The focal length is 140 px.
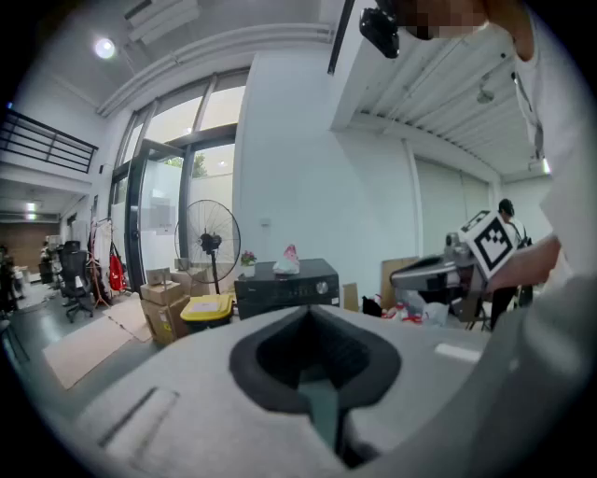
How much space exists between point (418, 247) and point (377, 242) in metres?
0.652

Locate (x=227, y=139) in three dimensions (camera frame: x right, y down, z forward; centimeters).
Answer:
(-107.5, -140.2, 164.2)

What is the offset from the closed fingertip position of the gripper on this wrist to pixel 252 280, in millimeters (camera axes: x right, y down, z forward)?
(-276, 182, 608)

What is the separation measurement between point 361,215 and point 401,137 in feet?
4.434

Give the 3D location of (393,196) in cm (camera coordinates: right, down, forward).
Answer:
(111.0, -49.4, 150.6)

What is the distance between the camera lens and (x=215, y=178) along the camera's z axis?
1.716 metres

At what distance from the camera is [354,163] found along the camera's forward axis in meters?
1.467

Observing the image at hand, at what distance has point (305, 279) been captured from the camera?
72.0cm

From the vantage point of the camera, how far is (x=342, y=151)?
145.4 cm

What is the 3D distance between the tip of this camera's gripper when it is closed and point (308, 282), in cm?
63.9

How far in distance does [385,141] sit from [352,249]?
151.4 cm

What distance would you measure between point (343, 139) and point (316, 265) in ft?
4.923

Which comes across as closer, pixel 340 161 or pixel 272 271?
pixel 272 271

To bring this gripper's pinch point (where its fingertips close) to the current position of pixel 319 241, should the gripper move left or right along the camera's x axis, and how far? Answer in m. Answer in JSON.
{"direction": "right", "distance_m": 0.176}

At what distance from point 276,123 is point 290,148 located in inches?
16.16

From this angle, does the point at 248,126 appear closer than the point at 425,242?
Yes

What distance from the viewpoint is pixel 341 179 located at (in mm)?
1462

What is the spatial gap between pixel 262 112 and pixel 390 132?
5.449ft

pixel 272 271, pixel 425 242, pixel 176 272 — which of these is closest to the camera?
pixel 272 271

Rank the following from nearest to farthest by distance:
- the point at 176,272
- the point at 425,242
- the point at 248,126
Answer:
the point at 176,272
the point at 248,126
the point at 425,242

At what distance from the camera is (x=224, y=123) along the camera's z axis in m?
1.615

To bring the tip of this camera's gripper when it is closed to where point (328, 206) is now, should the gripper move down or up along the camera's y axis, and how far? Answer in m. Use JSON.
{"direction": "up", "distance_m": 0.376}

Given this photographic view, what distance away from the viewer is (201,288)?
1378 mm

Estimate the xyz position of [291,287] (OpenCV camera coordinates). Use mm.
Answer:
(-55, 263, 714)

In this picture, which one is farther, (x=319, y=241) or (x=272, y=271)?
(x=319, y=241)

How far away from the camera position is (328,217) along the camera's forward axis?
57.73 inches

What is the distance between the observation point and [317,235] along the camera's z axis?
146.7 cm
